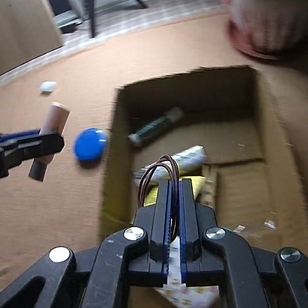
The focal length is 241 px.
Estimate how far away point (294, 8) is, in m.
0.25
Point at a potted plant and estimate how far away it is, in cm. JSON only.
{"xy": [271, 13], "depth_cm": 25.9}
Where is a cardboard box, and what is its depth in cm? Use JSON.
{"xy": [185, 75], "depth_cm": 26.4}
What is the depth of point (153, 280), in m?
0.07
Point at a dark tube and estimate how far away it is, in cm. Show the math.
Position in the image: (157, 123)
Endpoints: (132, 144), (182, 110)
Span in pixels = √((182 − 132)² + (144 − 110)²) = 60 px
Actual span ≈ 7.2 cm
Distance = focal length × actual span ÷ span in pixels = 241 × 7.2 ÷ 60 = 28.9 cm
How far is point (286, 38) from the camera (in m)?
0.30
